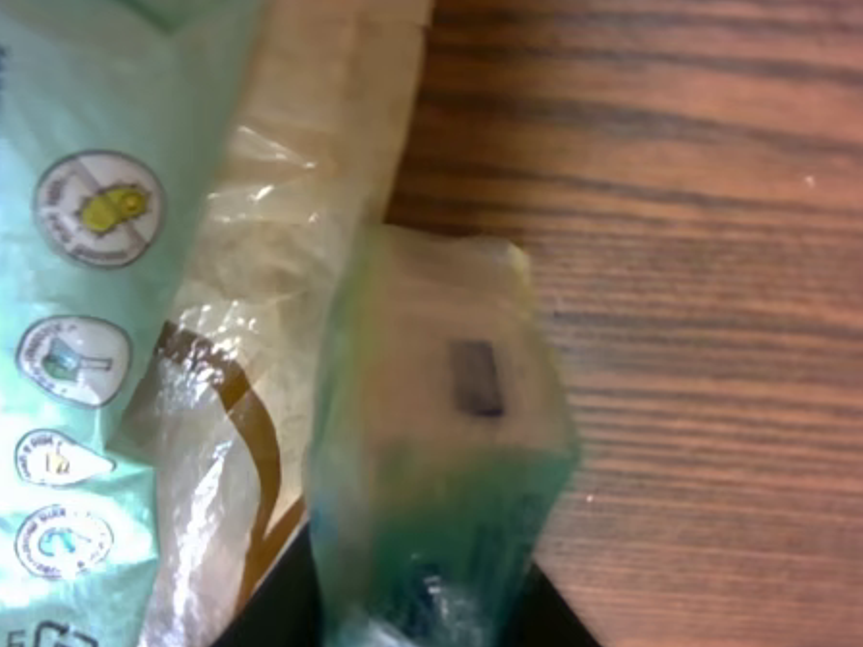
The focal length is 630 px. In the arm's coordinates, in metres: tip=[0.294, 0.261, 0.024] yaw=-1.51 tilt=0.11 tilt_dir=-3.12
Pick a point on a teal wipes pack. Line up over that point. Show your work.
Teal wipes pack: at (26, 95)
Spot straight below the gripper: (426, 419)
Gap right in the picture ≈ -0.039 m
Gap up in the picture ≈ 0.065 m
Picture right, in the arm's axes = (cos(yaw), sin(yaw)) = (cos(-1.51), sin(-1.51)) = (0.061, -0.998)
Picture up, in the arm's axes = (-sin(yaw), cos(yaw)) = (0.998, 0.061)
Move = gap right × picture right + gap up × picture up = -0.039 × (0.061, -0.998) + 0.065 × (0.998, 0.061) = (0.062, 0.043) m
New position = tip + move = (0.294, 0.261) + (0.062, 0.043) = (0.356, 0.304) m
Distance to move = √(0.062² + 0.043²) = 0.075 m
Lined up to begin with (within 0.02 m)? 0.075 ≥ 0.02, so no
